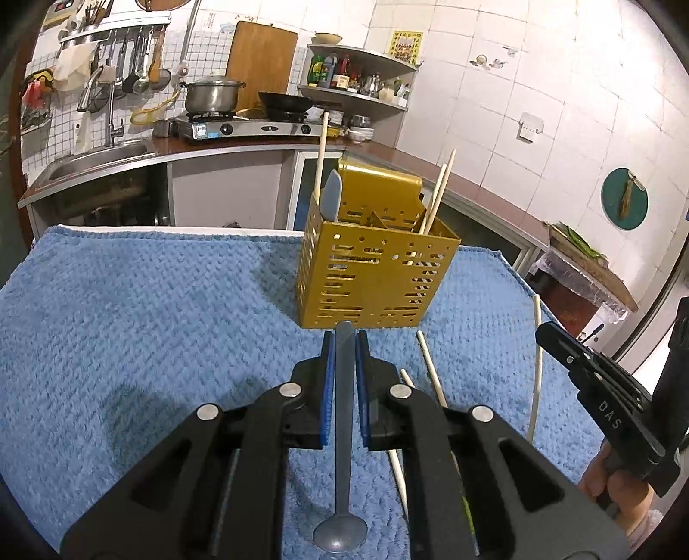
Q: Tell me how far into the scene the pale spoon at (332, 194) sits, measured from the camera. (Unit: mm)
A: 213 mm.
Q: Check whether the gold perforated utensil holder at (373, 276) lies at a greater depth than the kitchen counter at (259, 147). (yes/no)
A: No.
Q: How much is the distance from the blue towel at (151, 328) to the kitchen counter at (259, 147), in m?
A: 0.941 m.
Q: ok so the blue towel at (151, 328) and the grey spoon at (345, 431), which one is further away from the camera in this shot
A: The blue towel.
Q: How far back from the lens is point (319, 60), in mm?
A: 1341 mm.
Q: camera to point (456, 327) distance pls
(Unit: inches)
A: 13.7 in.
